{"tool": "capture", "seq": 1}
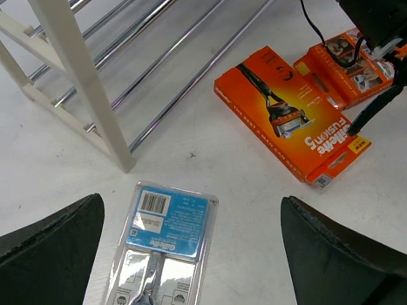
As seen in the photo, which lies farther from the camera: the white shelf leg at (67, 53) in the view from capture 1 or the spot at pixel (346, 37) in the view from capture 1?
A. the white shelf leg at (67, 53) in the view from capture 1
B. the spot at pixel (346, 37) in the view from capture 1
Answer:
B. the spot at pixel (346, 37) in the view from capture 1
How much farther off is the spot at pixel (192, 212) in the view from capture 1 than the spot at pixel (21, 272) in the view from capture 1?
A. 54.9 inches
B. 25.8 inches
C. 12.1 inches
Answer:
C. 12.1 inches
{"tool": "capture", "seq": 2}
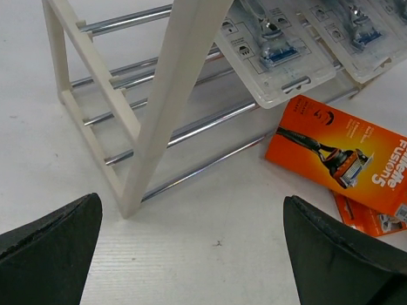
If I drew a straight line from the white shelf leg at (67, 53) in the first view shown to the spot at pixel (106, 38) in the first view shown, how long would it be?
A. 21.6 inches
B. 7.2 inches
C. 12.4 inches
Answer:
C. 12.4 inches
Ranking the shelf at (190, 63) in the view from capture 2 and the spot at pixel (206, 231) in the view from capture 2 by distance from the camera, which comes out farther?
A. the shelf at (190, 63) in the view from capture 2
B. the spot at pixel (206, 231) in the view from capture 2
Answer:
B. the spot at pixel (206, 231) in the view from capture 2
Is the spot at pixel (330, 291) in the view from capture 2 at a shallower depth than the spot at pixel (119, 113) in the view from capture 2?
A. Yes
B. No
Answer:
A. Yes
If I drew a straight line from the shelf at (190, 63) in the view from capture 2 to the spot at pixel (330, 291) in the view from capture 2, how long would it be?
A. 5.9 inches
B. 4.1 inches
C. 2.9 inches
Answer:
B. 4.1 inches
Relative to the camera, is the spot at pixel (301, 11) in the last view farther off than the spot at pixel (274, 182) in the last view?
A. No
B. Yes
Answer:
A. No
